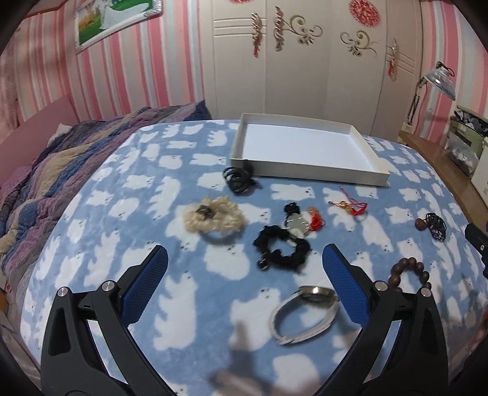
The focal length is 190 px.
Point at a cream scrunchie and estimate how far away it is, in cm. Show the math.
Location: (221, 215)
Endpoints: (183, 219), (243, 214)
Apparent span = √((243 − 183)² + (219 − 214)²) = 60 px
Physical span ≈ 8.8 cm
Depth = focal length × physical span ÷ apparent span = 190 × 8.8 ÷ 60 = 27.9 cm
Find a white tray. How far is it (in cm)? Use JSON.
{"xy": [282, 146], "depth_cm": 42.4}
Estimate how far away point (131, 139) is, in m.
0.476
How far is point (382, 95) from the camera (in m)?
0.906
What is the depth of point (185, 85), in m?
1.572
